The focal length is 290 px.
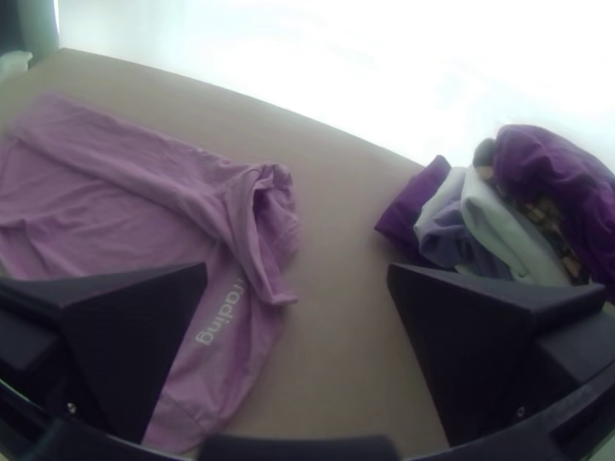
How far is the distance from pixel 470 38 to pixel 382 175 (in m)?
0.32

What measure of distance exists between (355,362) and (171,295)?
9.40 inches

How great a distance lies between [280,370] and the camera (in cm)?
25.3

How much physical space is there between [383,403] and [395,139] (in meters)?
0.52

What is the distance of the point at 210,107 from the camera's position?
16.95 inches

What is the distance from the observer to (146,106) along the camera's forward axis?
15.98 inches

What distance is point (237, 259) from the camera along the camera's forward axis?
11.53 inches

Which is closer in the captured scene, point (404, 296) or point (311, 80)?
point (404, 296)

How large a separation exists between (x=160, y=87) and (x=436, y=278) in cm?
54.6

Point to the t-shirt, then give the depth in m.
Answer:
(102, 212), 0.289 m

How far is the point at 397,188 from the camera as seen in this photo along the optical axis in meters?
0.42

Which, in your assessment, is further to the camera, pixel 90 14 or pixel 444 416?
pixel 90 14

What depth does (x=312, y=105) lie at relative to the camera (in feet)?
1.97

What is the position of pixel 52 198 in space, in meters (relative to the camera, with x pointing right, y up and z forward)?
(-0.337, 0.030, 0.278)

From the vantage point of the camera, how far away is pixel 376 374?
0.876ft

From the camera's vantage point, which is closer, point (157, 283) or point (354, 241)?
point (157, 283)

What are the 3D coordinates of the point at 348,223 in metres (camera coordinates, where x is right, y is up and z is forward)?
(0.051, 0.009, 0.363)

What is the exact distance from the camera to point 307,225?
34.8 centimetres
